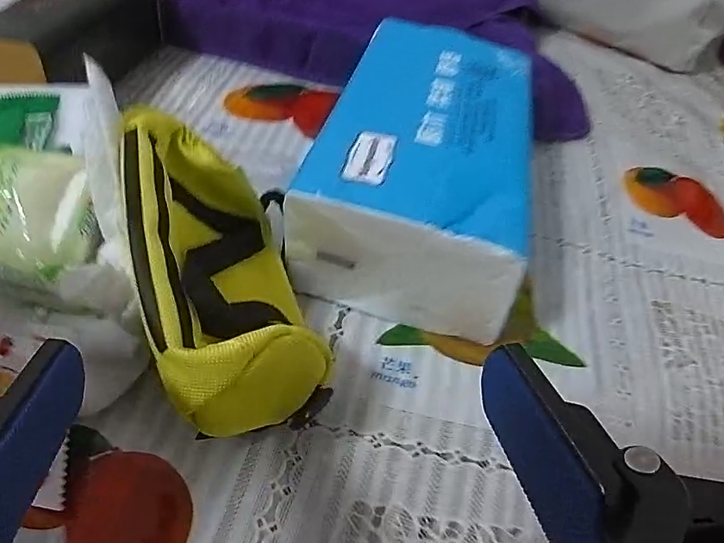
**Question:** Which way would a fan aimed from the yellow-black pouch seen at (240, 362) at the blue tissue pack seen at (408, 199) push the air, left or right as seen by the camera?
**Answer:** Right.

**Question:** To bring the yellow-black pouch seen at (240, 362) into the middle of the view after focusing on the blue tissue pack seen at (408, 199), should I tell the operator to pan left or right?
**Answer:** Left.

